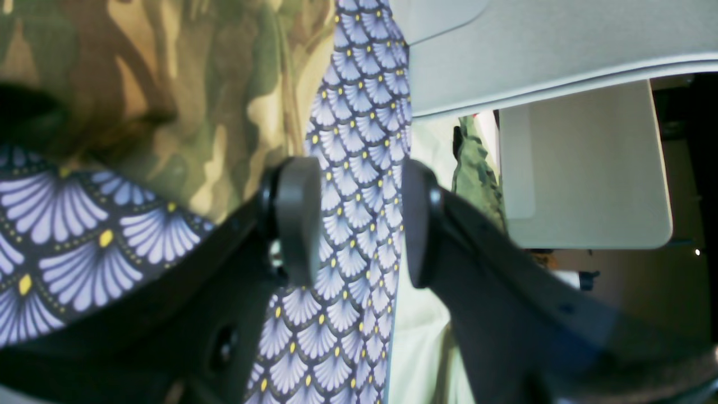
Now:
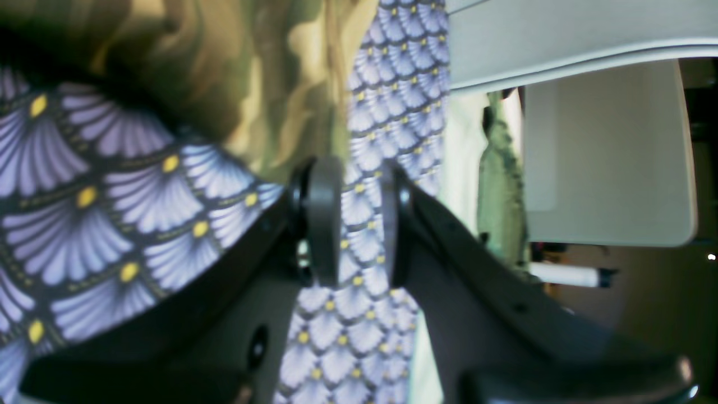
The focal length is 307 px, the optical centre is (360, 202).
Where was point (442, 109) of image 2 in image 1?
[403, 140]
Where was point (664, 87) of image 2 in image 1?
[633, 95]
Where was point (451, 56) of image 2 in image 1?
[411, 88]
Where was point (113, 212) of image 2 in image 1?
[49, 294]
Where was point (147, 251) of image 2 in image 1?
hidden
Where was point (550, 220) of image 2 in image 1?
[533, 227]
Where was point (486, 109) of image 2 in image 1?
[456, 128]
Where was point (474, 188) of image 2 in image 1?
hidden
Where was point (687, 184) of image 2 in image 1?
[660, 188]
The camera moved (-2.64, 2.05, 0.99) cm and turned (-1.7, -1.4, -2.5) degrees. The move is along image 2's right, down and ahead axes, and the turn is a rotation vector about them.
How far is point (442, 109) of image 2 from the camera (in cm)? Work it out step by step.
In image 1: (403, 140)
Lens distortion: small
Without the rotation = (403, 140) rotated by (1.7, 1.4, 2.5) degrees = (414, 132)
Shift in x = 414 - 442 = -28 px
Pixels from centre = 414 - 360 = 54 px
Depth = (focal length * move right - pixels from centre * move ahead) / shift = (307 * (-2.64) - 54 * 0.99) / (-28) = (-810.48 - 53.46) / (-28) = -863.94 / (-28) = 30.9 cm
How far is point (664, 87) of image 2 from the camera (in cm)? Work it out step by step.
In image 1: (633, 95)
Lens distortion: small
Without the rotation = (633, 95) rotated by (1.7, 1.4, 2.5) degrees = (655, 95)
Shift in x = 655 - 664 = -9 px, too small to triangulate
Depth by eye ≈ 93.7 cm
